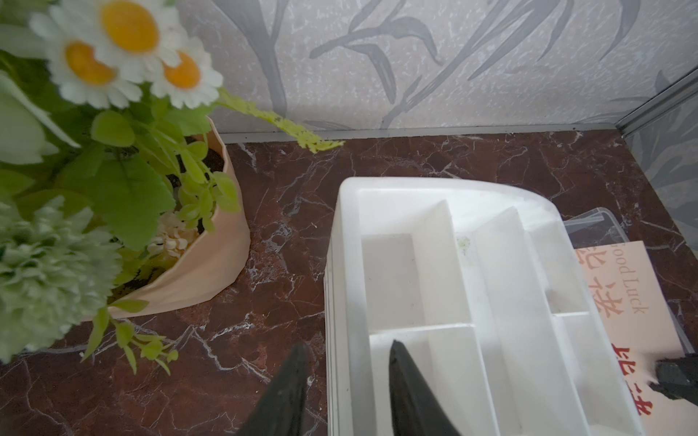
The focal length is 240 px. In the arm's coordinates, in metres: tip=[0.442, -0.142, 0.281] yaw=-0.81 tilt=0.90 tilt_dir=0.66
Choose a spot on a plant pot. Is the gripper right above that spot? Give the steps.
Plant pot: at (209, 265)
Where the gripper would land: (347, 354)
Error right in the image ≈ -0.113 m
Error up in the image ≈ 0.062 m
Image right, in the arm's axes = (cos(yaw), sin(yaw)) = (cos(-0.81), sin(-0.81)) = (0.689, -0.724)
Image up, in the arm's axes = (-sin(yaw), cos(yaw)) = (0.724, 0.689)
Move = error right × image right + error up × image up = -0.113 × (0.689, -0.724) + 0.062 × (0.724, 0.689) = (-0.033, 0.125) m
Target = tip + move = (0.442, -0.142) + (-0.033, 0.125) = (0.409, -0.017) m
Distance to move = √((-0.033)² + 0.125²) = 0.129 m
Lined up (within 0.02 m)? 0.129 ≥ 0.02, so no
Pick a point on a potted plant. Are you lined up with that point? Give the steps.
Potted plant: at (120, 189)
Where the gripper would land: (347, 354)
Error right in the image ≈ -0.119 m
Error up in the image ≈ 0.072 m
Image right, in the arm's axes = (cos(yaw), sin(yaw)) = (cos(-0.81), sin(-0.81)) = (0.689, -0.724)
Image up, in the arm's axes = (-sin(yaw), cos(yaw)) = (0.724, 0.689)
Move = error right × image right + error up × image up = -0.119 × (0.689, -0.724) + 0.072 × (0.724, 0.689) = (-0.030, 0.136) m
Target = tip + move = (0.442, -0.142) + (-0.030, 0.136) = (0.412, -0.006) m
Distance to move = √((-0.030)² + 0.136²) = 0.139 m
Lined up (within 0.02 m)? 0.139 ≥ 0.02, so no
